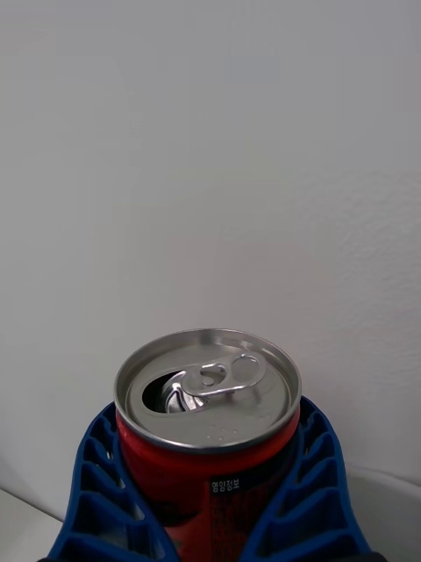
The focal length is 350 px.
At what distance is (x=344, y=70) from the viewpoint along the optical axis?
0.13m

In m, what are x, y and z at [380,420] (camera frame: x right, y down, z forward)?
(0.087, 0.071, 0.174)

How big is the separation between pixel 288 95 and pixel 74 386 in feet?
0.93

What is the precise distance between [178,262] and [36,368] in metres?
0.22

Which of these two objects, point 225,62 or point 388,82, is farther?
point 225,62

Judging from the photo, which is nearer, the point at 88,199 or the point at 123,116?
the point at 123,116

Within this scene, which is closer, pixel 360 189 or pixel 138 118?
pixel 360 189

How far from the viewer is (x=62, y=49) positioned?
181 millimetres

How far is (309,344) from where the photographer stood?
0.582 ft

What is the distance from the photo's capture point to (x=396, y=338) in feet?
0.51

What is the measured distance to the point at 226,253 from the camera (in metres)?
0.18

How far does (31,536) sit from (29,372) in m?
0.37

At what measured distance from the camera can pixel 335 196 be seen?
0.474 ft

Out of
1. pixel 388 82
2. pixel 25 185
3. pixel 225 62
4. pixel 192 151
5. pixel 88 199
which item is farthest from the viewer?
pixel 25 185

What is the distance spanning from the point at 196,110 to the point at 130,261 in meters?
0.10

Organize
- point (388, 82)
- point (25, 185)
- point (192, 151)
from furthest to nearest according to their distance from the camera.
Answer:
point (25, 185)
point (192, 151)
point (388, 82)

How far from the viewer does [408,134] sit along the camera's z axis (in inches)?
5.00

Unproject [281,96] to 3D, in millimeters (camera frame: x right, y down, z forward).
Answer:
(30, -77, 141)

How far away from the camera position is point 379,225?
141mm

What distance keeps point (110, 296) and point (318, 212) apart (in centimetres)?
14.9

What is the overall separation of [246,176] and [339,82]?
51 mm

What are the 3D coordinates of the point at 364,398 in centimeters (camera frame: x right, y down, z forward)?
(7.9, 5.9, 17.4)

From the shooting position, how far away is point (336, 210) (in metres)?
0.15
